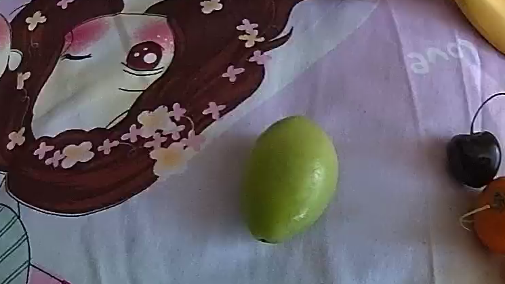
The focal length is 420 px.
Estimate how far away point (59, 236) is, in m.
0.169
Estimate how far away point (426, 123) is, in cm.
20.3
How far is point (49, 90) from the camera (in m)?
0.198
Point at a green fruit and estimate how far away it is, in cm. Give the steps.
Pixel: (291, 169)
Endpoints: (280, 241), (300, 116)
Apparent size = sqrt((300 - 280)^2 + (241 - 116)^2) = 127 px
Actual size ≈ 5.2 cm
Distance from the camera = focal length * actual size / apparent size = 420 * 5.2 / 127 = 17.2 cm
